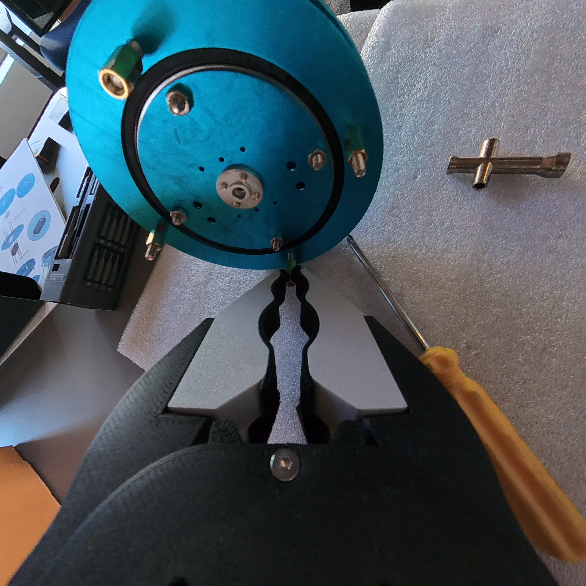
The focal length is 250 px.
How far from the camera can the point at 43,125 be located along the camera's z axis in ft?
1.293

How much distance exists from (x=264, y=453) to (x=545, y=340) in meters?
0.123

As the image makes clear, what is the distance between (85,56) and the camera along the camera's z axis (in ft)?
0.233

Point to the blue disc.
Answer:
(222,142)

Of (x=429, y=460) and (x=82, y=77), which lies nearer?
(x=429, y=460)

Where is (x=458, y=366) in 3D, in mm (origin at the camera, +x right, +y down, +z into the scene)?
(69, 31, 102)

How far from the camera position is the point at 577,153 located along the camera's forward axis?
0.114 metres

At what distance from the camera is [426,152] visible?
142 mm

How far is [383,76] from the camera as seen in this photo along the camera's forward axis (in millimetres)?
165

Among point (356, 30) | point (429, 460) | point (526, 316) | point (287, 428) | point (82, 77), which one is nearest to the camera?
point (429, 460)

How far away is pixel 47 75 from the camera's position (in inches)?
40.75

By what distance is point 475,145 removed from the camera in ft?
0.434

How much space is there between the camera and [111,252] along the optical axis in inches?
8.28

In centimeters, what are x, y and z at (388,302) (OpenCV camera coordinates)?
(4.8, 0.5, 12.4)

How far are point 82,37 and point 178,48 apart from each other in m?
0.026

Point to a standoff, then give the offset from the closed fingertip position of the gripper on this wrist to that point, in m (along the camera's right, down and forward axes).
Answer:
[290,274], offset (-0.001, 0.004, -0.021)

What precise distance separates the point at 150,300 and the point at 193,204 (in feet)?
0.407

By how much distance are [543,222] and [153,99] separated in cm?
16.5

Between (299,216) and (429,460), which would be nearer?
(429,460)
